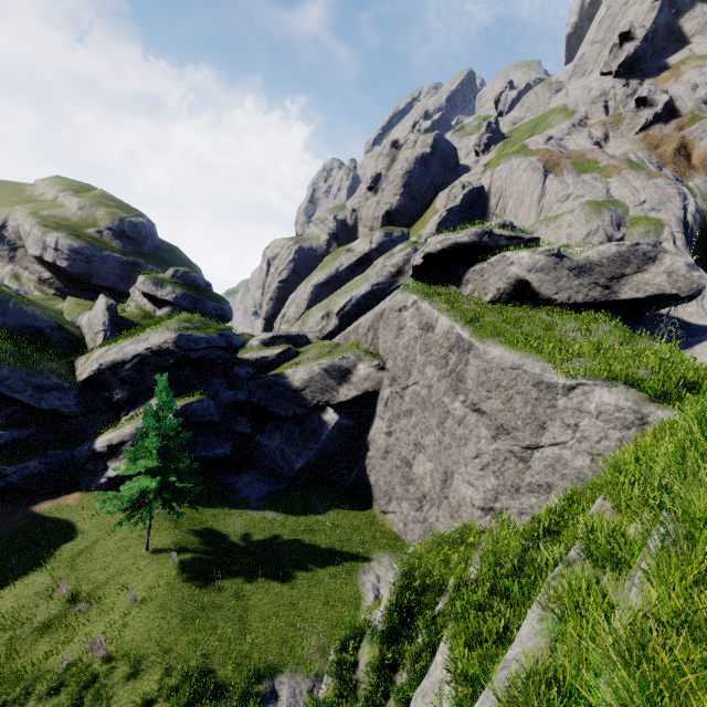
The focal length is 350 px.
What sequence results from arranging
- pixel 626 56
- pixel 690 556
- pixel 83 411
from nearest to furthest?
pixel 690 556 → pixel 83 411 → pixel 626 56

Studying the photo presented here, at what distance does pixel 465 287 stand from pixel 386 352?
821 centimetres

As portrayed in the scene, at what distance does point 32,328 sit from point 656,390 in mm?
39806

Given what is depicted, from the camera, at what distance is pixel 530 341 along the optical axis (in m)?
18.9

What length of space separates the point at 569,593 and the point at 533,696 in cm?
171

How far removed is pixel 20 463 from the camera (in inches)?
987

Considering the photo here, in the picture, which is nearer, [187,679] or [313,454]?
[187,679]

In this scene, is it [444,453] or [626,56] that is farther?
[626,56]

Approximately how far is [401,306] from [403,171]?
47.5 metres

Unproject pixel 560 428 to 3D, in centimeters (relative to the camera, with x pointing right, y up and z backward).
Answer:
(938, -338, -1600)

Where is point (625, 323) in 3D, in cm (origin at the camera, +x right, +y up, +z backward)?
(2426, 271, -3150)

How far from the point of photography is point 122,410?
27406 mm

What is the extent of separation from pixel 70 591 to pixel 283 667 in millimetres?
12255

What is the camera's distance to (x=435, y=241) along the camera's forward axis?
27828 mm

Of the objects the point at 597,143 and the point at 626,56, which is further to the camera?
the point at 626,56

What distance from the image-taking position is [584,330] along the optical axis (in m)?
20.8

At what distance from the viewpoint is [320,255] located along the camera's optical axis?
222 feet

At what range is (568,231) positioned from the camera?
35188mm

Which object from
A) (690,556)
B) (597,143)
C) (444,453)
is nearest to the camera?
(690,556)

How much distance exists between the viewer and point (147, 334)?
25281mm

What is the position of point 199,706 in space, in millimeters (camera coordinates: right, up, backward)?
(-6035, -13822, -13844)

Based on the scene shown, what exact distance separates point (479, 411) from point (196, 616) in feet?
58.7

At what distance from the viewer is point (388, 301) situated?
104 feet
